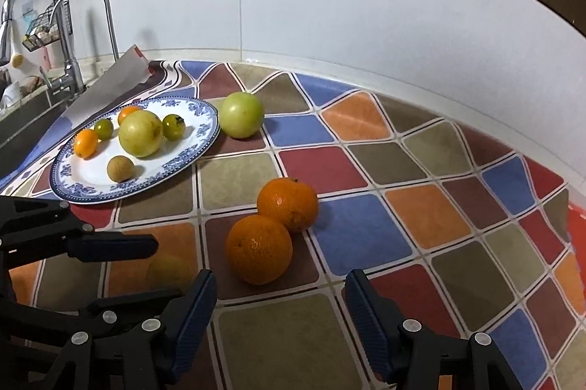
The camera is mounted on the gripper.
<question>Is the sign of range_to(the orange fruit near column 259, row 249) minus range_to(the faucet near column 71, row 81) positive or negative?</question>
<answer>negative</answer>
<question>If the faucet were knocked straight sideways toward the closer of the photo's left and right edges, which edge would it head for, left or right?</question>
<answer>left</answer>
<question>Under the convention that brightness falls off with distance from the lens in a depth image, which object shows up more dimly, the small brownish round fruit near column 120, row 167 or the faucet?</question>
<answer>the faucet</answer>
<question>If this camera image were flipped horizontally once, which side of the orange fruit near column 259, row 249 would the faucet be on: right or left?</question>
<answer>right</answer>
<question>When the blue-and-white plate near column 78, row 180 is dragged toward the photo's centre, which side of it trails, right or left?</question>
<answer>left</answer>
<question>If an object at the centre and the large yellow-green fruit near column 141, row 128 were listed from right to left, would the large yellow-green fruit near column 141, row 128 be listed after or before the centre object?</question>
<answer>after</answer>
